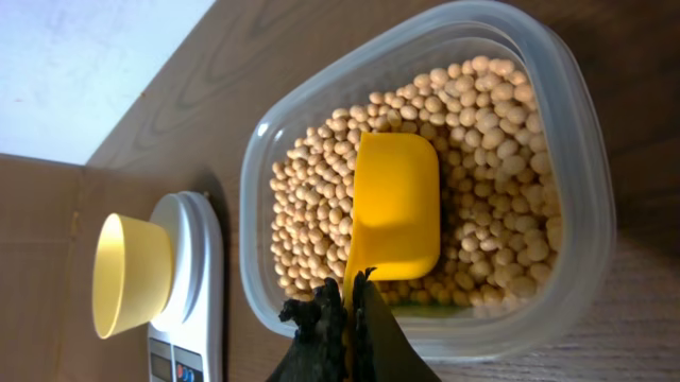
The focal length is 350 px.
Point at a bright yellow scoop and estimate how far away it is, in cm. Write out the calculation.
Location: (395, 229)
Edge pixels: (390, 279), (405, 133)
Size in the image = √((405 − 390)² + (279 − 133)²) = 147 px
True size ≈ 5.8 cm
Distance from the camera = focal length × true size / size in the image = 350 × 5.8 / 147 = 13.8 cm
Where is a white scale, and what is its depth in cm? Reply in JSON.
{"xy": [185, 329], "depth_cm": 33.8}
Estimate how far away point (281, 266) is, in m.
0.181
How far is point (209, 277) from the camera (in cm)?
32.3
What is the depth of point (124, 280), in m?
0.297
